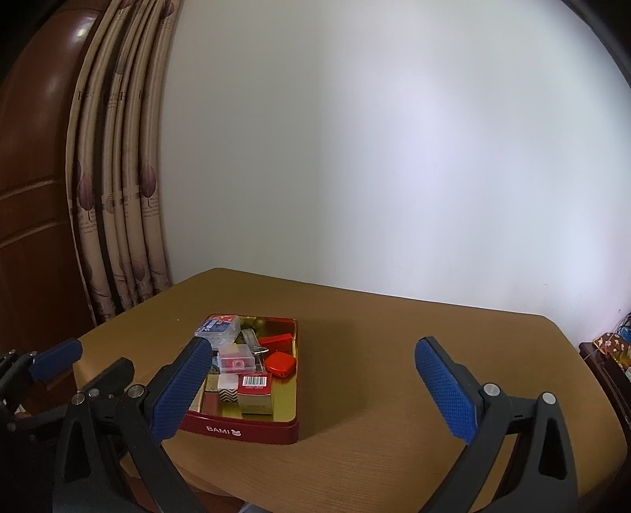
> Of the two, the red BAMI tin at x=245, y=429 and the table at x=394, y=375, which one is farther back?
the table
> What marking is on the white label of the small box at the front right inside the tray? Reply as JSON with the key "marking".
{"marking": "barcode"}
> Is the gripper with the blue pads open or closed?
The gripper is open.
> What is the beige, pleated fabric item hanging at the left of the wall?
A curtain
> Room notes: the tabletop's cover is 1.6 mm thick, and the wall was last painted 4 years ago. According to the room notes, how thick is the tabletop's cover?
The tabletop's cover is 1.6 mm thick.
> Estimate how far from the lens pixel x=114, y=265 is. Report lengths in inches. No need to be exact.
27 in
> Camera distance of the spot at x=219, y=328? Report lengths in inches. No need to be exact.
15 in
